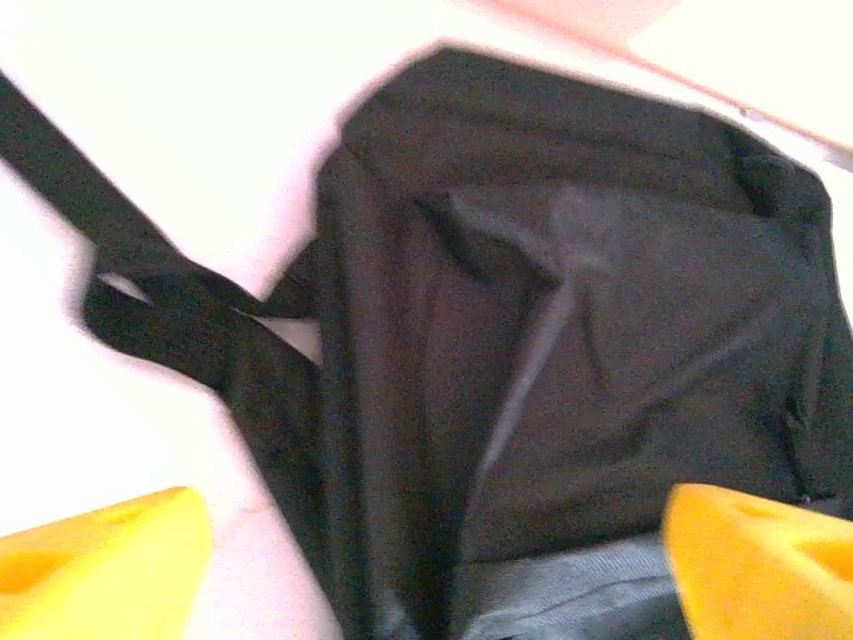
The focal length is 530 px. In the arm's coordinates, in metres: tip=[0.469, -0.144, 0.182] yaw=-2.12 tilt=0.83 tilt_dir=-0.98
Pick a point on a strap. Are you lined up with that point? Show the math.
Strap: at (147, 287)
Spot straight below the gripper: (297, 482)
Gap right in the picture ≈ -0.066 m
Gap up in the picture ≈ 0.077 m
Picture right, in the arm's axes = (cos(yaw), sin(yaw)) = (cos(-2.12), sin(-2.12)) = (-0.522, -0.853)
Picture up, in the arm's axes = (-sin(yaw), cos(yaw)) = (0.853, -0.522)
Move = gap right * picture right + gap up * picture up = -0.066 * (-0.522, -0.853) + 0.077 * (0.853, -0.522) = (0.100, 0.016) m
Goal = tip + move = (0.469, -0.144) + (0.100, 0.016) = (0.569, -0.128) m
Length of the move = sqrt(0.100^2 + 0.016^2) = 0.101 m
Lined up (within 0.02 m)? 0.101 >= 0.02, so no
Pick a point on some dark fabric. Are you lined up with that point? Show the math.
Dark fabric: at (560, 334)
Spot straight below the gripper: (297, 482)
Gap right in the picture ≈ 0.096 m
Gap up in the picture ≈ 0.060 m
Picture right, in the arm's axes = (cos(yaw), sin(yaw)) = (cos(-2.12), sin(-2.12)) = (-0.522, -0.853)
Picture up, in the arm's axes = (-sin(yaw), cos(yaw)) = (0.853, -0.522)
Move = gap right * picture right + gap up * picture up = 0.096 * (-0.522, -0.853) + 0.060 * (0.853, -0.522) = (0.001, -0.113) m
Goal = tip + move = (0.469, -0.144) + (0.001, -0.113) = (0.470, -0.257) m
Length of the move = sqrt(0.001^2 + (-0.113)^2) = 0.113 m
Lined up (within 0.02 m)? 0.113 >= 0.02, so no
